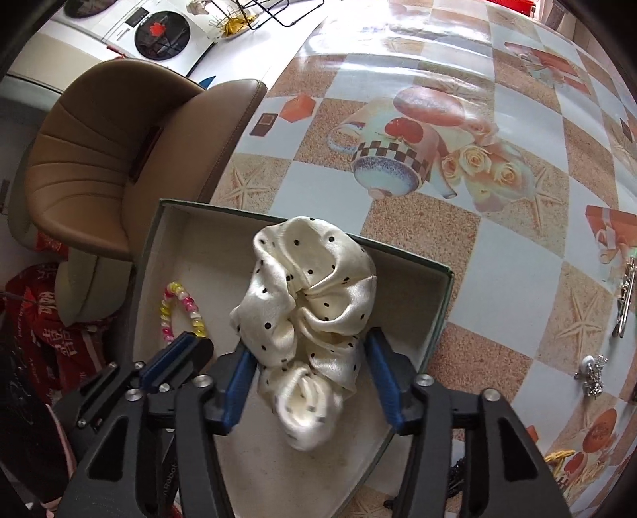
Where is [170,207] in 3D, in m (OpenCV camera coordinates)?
(-0.117, -0.054, 0.174)

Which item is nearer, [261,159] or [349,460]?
[349,460]

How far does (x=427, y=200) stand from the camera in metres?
0.128

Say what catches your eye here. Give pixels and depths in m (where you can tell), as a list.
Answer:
- silver hair clip (626,299)
- dotted scrunchie (311,295): 0.103 m
- patterned worktop (398,223): 0.134 m
- sparkly brooch (593,375)

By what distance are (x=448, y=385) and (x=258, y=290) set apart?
0.379 feet

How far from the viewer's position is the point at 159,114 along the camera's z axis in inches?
19.24

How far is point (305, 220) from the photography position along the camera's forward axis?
0.341ft

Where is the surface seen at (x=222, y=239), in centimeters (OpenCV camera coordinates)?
(-6.6, -2.4, 17.1)

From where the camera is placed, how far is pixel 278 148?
171 mm

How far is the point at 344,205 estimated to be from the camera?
0.484 ft

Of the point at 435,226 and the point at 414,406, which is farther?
the point at 435,226

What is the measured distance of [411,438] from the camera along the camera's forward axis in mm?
115

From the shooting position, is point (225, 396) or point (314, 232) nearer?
point (225, 396)

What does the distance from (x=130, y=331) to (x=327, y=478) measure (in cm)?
20.5

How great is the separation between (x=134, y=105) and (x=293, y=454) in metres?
0.810

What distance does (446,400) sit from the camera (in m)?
0.063

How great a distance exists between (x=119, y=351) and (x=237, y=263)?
67.25 inches

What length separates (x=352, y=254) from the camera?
0.321 feet
